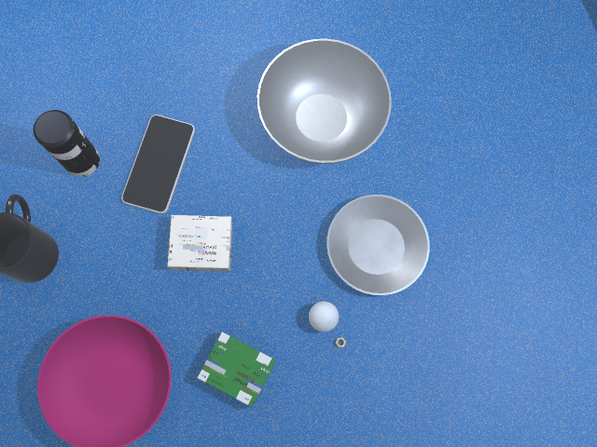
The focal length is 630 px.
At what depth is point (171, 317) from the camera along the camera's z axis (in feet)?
2.990

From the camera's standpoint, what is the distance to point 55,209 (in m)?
0.944

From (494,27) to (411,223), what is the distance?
0.371 metres

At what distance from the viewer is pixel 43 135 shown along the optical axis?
830 millimetres

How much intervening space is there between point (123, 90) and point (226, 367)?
459 millimetres

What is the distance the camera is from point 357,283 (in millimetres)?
913

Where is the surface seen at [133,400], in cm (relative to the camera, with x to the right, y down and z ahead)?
(-22.8, 24.6, 87.8)

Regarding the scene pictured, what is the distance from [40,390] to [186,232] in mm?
286

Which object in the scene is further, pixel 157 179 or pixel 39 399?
pixel 157 179

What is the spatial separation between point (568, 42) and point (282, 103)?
0.483 meters

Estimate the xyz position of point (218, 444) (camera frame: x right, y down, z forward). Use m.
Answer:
(-0.110, 0.305, 0.872)

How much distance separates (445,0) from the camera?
104.8cm

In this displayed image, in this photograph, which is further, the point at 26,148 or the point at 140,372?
the point at 26,148

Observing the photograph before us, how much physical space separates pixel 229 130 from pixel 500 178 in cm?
42.5

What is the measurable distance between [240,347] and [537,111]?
59.3 centimetres

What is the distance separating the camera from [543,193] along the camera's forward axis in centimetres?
97.2

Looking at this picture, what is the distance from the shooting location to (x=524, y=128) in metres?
0.998

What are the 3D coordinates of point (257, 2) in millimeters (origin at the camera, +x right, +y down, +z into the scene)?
(-66, -363, 1037)

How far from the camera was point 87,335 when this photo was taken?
883mm

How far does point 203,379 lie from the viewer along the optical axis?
86.4cm
